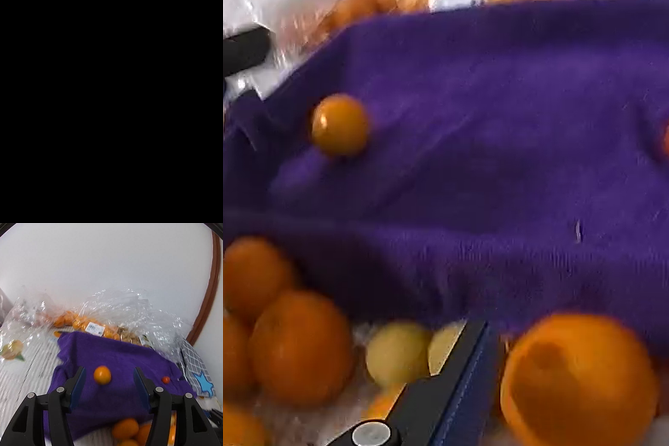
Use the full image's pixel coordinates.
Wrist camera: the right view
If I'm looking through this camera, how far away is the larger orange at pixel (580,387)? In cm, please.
~12.3 cm

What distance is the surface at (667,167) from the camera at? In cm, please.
~20.1 cm

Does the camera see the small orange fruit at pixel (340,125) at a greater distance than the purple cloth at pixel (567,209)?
yes

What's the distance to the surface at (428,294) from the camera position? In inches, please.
~7.1 in

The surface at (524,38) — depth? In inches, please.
~12.6 in

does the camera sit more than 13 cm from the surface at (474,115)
yes

